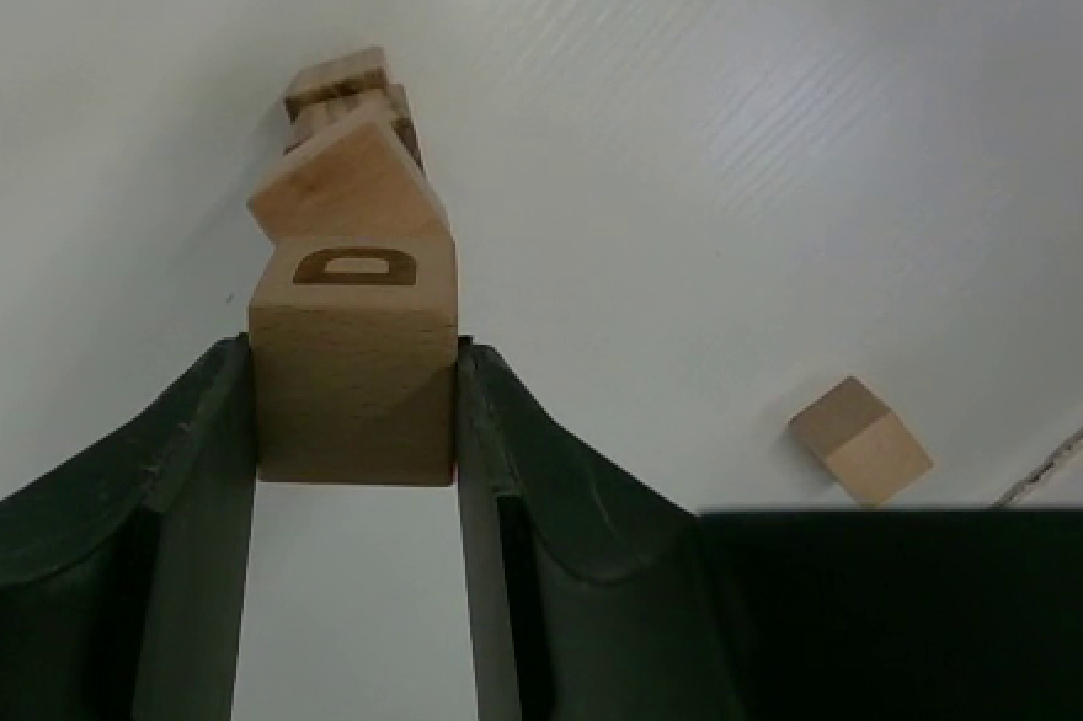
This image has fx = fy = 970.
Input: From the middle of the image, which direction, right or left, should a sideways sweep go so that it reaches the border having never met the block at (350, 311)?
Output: right
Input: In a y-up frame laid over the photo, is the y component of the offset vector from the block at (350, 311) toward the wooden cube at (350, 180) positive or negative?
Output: positive
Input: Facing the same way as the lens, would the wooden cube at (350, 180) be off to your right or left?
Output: left
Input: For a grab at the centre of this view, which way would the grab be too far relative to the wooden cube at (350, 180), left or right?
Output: right
